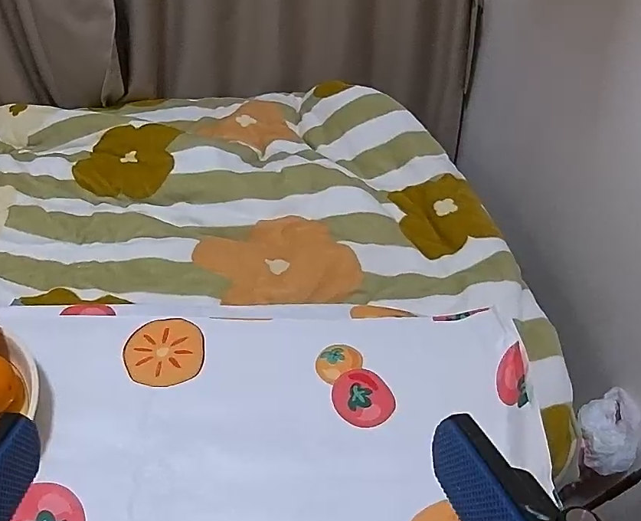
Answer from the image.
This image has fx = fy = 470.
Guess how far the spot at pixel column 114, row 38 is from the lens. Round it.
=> 1.03 metres
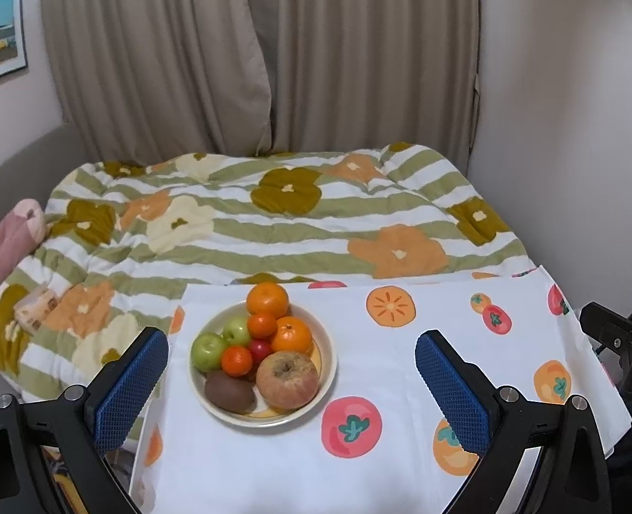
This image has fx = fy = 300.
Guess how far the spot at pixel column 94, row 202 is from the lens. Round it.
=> 0.93 metres
